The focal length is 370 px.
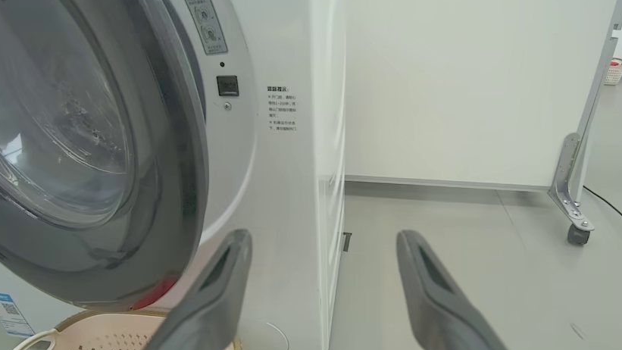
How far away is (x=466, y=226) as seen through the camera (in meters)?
1.013

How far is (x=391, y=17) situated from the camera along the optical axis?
0.939 meters

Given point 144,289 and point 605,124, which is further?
point 605,124

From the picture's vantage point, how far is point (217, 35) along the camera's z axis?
0.406 m

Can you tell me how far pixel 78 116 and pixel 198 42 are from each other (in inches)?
6.90

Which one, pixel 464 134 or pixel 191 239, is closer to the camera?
pixel 191 239

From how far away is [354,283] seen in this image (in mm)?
812

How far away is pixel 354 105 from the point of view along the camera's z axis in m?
1.036

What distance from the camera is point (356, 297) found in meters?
0.770

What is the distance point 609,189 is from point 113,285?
141.5 centimetres

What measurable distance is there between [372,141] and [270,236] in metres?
0.654

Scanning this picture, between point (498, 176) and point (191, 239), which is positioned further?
point (498, 176)

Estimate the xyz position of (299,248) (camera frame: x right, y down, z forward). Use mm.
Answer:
(-16, 95, 477)

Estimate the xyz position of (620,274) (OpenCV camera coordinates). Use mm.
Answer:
(702, 222, 805)

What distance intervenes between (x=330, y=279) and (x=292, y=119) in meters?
0.312

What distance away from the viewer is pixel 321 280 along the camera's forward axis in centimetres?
49.9

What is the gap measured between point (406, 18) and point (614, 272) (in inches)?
29.79

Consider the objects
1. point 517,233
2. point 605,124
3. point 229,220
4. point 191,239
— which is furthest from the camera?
point 605,124

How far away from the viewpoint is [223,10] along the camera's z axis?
39.2 centimetres

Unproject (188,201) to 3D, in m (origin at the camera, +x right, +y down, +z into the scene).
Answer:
(-0.107, 0.024, 0.324)

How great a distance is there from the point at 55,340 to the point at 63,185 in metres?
0.239

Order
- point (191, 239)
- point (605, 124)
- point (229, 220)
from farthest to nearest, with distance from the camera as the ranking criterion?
1. point (605, 124)
2. point (229, 220)
3. point (191, 239)

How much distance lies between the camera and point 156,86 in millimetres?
283
